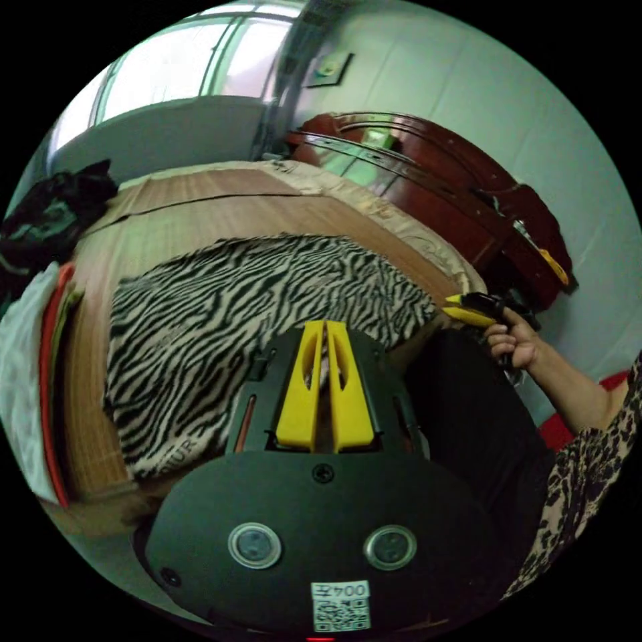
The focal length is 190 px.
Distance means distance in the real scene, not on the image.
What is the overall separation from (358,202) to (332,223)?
0.498m

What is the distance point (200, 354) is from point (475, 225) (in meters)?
1.389

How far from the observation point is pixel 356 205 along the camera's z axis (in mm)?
1081

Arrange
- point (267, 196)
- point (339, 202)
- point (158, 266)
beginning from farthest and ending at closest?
point (339, 202)
point (267, 196)
point (158, 266)

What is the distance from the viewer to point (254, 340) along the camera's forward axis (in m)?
0.301

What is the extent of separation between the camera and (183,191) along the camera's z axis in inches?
28.45

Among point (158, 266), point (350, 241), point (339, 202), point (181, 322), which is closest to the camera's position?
point (181, 322)

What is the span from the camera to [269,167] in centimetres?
135.2

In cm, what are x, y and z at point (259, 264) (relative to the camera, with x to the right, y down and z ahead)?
(-16.0, -15.9, 44.6)

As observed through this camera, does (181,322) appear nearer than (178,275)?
Yes

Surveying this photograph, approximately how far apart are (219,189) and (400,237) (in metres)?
1.050

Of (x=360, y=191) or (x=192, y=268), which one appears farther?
(x=360, y=191)

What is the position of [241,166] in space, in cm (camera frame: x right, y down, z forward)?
(-72.9, -144.5, 124.7)

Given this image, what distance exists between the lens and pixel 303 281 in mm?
439

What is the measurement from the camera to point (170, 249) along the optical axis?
44.2 cm

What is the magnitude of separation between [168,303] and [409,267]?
82.7cm

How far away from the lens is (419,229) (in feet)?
3.136

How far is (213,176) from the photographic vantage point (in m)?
0.964

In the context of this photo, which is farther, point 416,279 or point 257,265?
point 416,279

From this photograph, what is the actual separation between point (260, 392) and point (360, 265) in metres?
0.547

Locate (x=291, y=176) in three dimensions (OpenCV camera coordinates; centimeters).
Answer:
(-25.9, -124.2, 125.6)

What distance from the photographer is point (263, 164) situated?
4.600ft

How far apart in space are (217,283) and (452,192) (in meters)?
1.379
